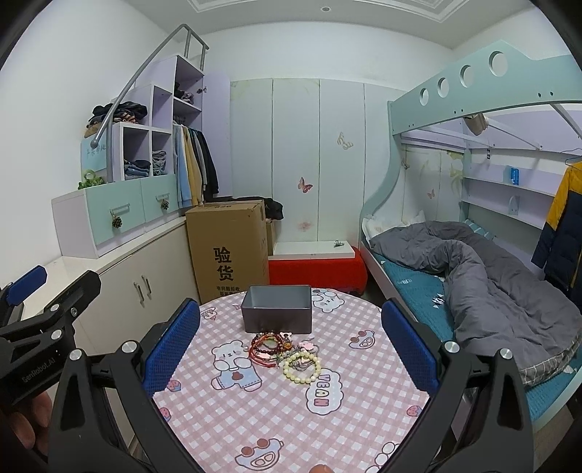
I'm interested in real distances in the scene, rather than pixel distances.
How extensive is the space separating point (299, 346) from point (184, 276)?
106.8cm

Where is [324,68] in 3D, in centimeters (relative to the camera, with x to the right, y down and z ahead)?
(29.4, -146.8, 154.7)

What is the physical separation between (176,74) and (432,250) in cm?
225.0

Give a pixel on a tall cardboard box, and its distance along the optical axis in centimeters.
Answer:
[229, 247], 128.0 centimeters

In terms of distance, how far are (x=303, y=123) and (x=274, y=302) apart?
161.9 cm

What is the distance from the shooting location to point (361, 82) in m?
1.566

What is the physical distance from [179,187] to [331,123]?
50.94 inches

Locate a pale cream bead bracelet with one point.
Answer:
(302, 368)

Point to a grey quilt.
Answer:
[484,277]

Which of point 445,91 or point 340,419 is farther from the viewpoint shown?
point 445,91

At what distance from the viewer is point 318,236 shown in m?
1.988

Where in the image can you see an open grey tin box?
(277, 308)

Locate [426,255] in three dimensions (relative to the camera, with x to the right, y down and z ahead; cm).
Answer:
(84.1, 11.7, 120.8)

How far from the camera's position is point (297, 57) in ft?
4.978

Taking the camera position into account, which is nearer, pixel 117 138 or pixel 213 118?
pixel 117 138

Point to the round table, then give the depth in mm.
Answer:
(276, 418), 249 mm

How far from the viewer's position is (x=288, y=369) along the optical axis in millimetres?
350

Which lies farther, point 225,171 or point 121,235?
point 225,171

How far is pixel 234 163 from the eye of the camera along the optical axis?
1.815m

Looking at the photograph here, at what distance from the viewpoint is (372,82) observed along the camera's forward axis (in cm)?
155.9

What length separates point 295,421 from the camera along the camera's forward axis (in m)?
0.244

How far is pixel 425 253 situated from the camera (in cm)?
122.4
